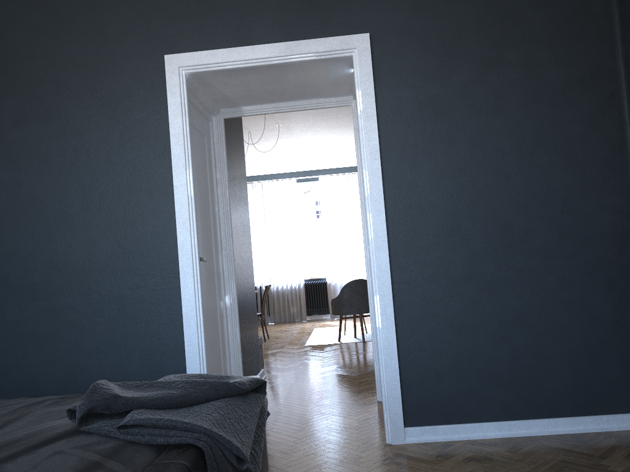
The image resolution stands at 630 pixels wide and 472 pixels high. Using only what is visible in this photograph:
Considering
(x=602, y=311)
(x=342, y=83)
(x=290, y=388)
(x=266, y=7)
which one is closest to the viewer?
(x=602, y=311)

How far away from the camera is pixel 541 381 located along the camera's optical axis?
9.66 ft

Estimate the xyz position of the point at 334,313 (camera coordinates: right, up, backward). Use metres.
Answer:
(0.26, -0.90, -7.19)

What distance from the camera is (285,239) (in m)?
10.6

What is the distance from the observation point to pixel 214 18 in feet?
10.3

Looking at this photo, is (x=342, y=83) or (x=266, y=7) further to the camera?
(x=342, y=83)

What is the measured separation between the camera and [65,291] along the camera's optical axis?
3.14 meters

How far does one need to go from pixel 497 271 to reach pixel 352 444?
1245mm

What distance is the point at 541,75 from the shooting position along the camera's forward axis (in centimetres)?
301

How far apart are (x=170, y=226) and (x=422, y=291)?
4.82 ft

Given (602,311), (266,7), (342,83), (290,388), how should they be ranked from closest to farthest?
(602,311)
(266,7)
(342,83)
(290,388)

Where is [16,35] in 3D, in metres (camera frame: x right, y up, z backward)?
(-1.76, 1.24, -3.22)

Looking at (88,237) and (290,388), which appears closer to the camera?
(88,237)

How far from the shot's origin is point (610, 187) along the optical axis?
2.96 m

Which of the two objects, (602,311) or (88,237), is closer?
(602,311)

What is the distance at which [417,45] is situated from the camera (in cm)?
306

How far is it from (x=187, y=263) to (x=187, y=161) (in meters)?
0.58

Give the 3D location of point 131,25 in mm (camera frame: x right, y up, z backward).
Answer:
(-1070, 1278, -3177)

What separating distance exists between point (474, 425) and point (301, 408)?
136 cm

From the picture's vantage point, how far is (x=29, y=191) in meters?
3.18

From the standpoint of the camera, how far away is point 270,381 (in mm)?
4956

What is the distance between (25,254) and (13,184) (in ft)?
1.38

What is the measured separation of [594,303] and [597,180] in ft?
2.19
